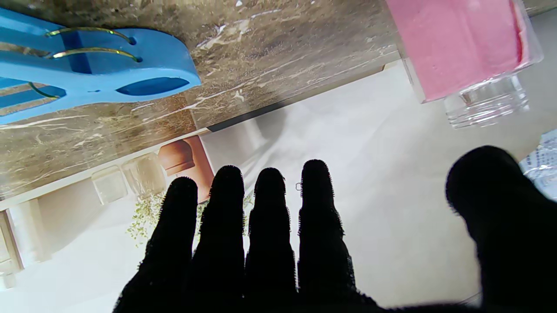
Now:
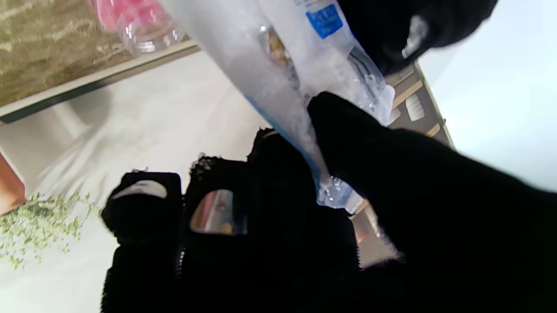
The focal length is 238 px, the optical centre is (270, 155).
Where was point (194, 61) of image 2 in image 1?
[360, 86]
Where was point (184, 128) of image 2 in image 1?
[341, 151]
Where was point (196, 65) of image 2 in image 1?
[361, 90]
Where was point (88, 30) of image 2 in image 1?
[316, 71]
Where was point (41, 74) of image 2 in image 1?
[260, 101]
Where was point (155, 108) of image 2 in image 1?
[319, 130]
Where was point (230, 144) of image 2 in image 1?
[382, 173]
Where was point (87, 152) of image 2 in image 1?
[261, 162]
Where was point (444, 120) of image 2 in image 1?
out of view
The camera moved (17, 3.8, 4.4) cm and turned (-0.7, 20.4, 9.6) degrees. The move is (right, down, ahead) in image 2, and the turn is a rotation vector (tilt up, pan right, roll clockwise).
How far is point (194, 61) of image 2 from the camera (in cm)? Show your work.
Match in image 1: (360, 86)
Lens distortion: small
Without the rotation = (360, 86) rotated by (0.7, -20.4, -9.6) degrees = (260, 80)
Disparity in x = 260 - 194 = 66 px
Pixels from centre = 260 - 270 = -10 px
Depth = (focal length × move right - pixels from centre × move ahead) / disparity = (238 × 17 - (-10) × 4.4) / 66 = (4046 - (-44)) / 66 = 4090 / 66 = 62.0 cm
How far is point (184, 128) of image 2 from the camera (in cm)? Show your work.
Match in image 1: (341, 151)
Lens distortion: small
Without the rotation = (341, 151) rotated by (0.7, -20.4, -9.6) degrees = (253, 144)
Disparity in x = 253 - 184 = 69 px
Pixels from centre = 253 - 270 = -17 px
Depth = (focal length × move right - pixels from centre × move ahead) / disparity = (238 × 17 - (-17) × 4.4) / 69 = (4046 - (-74.8)) / 69 = 4120.8 / 69 = 59.7 cm
